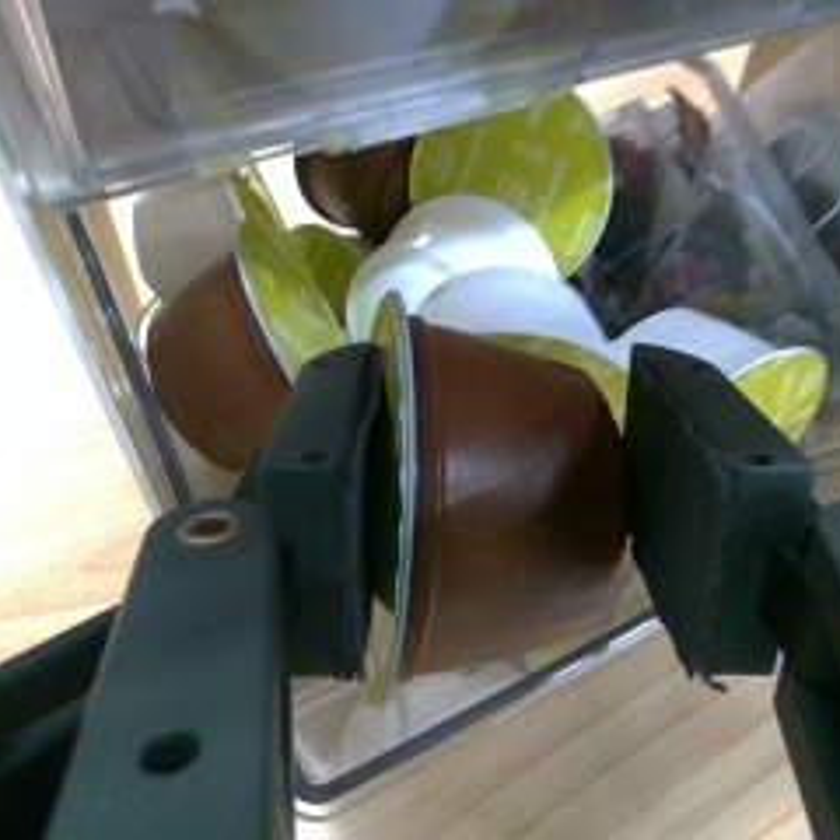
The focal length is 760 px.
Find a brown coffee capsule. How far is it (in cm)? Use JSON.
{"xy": [519, 519], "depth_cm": 9.2}
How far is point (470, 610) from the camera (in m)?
0.091
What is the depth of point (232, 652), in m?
0.059
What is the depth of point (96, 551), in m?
0.208
